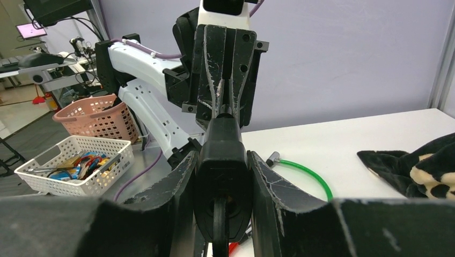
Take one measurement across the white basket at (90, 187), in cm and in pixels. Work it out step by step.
True span: about 31.8 cm
Edges: (24, 163), (129, 167)
Span in pixels = sqrt((129 - 24)^2 + (167 - 163)^2) = 105 px
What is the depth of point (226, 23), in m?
0.238
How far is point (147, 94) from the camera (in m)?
0.528
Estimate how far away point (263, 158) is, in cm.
68.1
